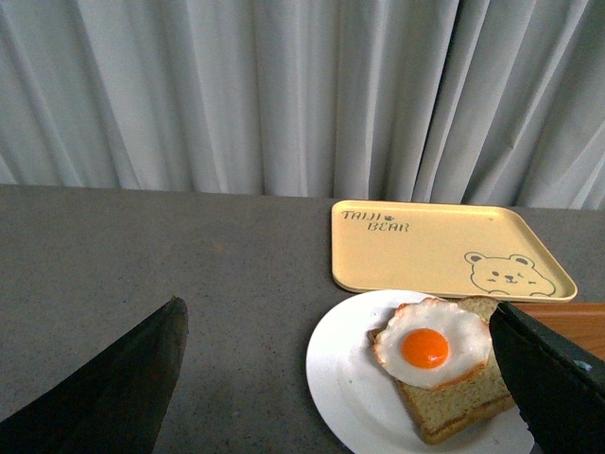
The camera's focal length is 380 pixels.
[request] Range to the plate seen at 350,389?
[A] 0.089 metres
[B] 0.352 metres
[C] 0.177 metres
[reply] B
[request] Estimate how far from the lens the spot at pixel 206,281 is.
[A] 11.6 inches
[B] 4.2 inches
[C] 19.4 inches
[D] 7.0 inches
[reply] C
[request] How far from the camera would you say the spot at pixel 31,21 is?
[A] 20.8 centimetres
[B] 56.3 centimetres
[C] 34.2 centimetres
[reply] B
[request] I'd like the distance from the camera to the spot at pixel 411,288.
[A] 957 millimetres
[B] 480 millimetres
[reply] B
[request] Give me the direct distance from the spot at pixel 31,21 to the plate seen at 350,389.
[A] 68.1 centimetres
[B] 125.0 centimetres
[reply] A
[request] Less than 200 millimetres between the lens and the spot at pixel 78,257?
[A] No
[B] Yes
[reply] A
